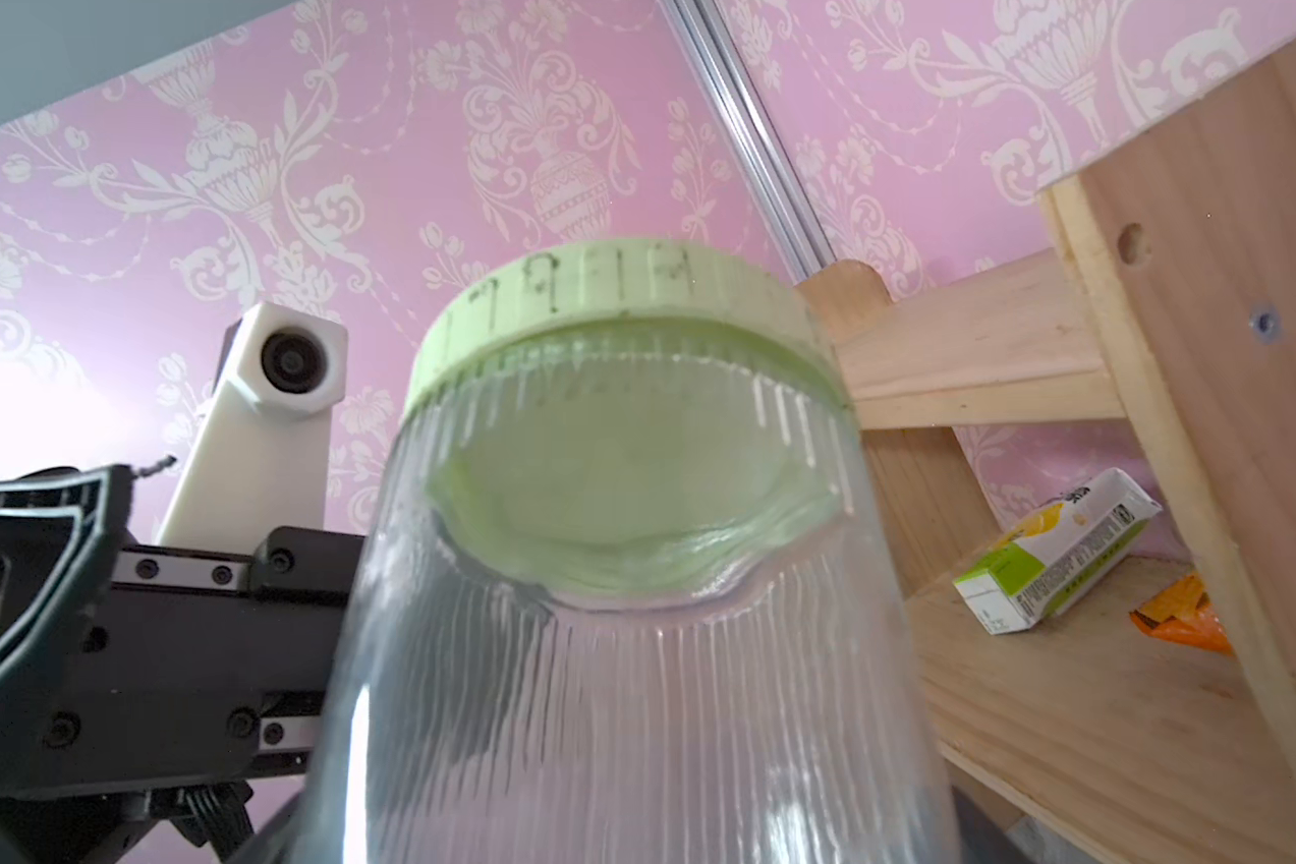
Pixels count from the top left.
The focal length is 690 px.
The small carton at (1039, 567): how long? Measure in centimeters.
about 14.6 centimeters

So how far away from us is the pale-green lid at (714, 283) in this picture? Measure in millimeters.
about 105 millimeters

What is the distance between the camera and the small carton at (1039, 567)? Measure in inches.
about 18.0 inches

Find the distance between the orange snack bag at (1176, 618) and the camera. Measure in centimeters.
about 36.6 centimeters

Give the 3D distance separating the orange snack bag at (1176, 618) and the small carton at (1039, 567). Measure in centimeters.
about 9.3 centimeters

